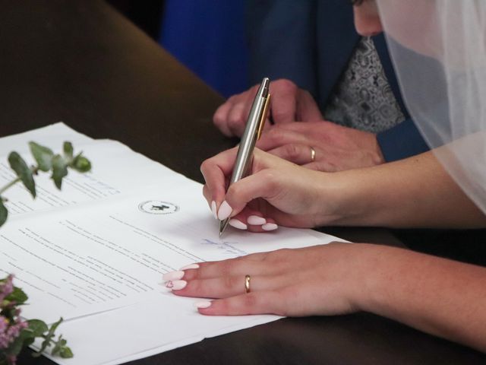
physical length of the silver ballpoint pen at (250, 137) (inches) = 5
